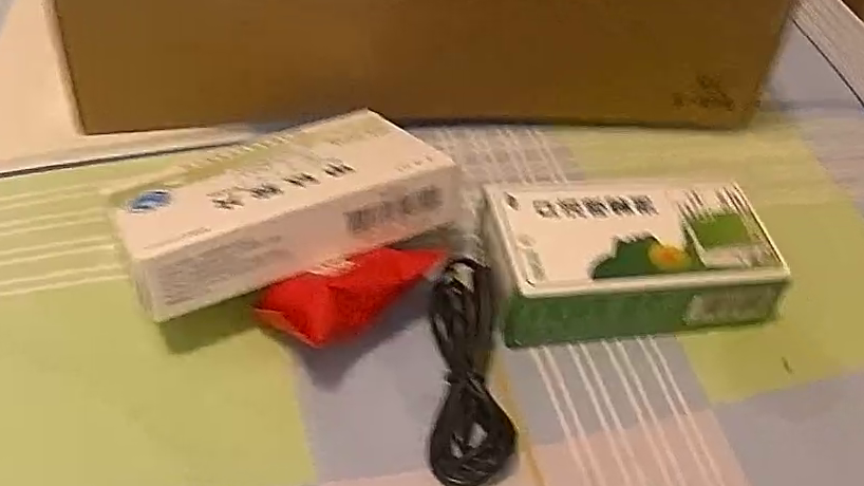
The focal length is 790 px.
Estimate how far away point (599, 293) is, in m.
0.270
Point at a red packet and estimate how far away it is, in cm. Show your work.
Position in the image: (326, 305)
Endpoints: (271, 327), (445, 256)
Size in pixels = sqrt((445 - 271)**2 + (327 - 256)**2) = 188 px
Actual size ~ 6.5 cm
Depth = focal length * actual size / size in pixels = 790 * 6.5 / 188 = 27.3 cm
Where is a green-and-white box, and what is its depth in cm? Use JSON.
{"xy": [632, 257], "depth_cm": 28.0}
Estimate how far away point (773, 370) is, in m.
0.293
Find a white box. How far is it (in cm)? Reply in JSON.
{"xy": [267, 209], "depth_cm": 26.0}
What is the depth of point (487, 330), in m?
0.280
